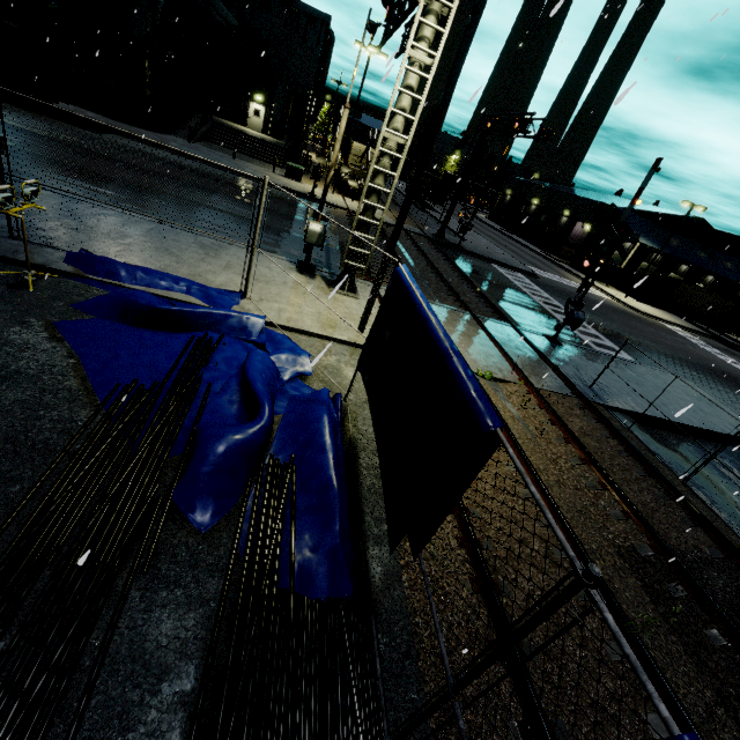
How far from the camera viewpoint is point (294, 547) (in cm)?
471

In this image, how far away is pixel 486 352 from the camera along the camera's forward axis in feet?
41.8

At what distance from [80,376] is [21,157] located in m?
14.0

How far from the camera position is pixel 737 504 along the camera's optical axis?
34.2 feet

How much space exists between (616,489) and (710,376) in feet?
71.5

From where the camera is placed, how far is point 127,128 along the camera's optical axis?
79.8 feet

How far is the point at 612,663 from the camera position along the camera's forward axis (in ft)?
16.0

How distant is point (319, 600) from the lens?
14.2 feet

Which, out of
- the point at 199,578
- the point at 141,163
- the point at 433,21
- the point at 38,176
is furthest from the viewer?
the point at 141,163

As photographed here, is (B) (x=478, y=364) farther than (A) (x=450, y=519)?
Yes

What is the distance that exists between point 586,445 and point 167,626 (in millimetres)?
9676

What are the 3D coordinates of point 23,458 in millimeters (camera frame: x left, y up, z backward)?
(4369, -1116, -4668)

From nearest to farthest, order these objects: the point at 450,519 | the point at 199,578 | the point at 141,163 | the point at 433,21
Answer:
the point at 199,578
the point at 450,519
the point at 433,21
the point at 141,163

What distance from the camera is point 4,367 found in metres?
5.71

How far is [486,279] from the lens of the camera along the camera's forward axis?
24469mm

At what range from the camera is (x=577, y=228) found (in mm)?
49625

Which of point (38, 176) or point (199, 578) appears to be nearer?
point (199, 578)

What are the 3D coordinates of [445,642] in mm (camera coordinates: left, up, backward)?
(-909, -3269, -4441)

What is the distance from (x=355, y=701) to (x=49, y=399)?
573 cm

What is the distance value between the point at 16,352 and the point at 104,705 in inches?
217

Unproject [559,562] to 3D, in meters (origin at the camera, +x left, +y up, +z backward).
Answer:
(-3.06, -3.12, -6.00)

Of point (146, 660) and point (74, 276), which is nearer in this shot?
point (146, 660)

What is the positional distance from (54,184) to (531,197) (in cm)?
6437
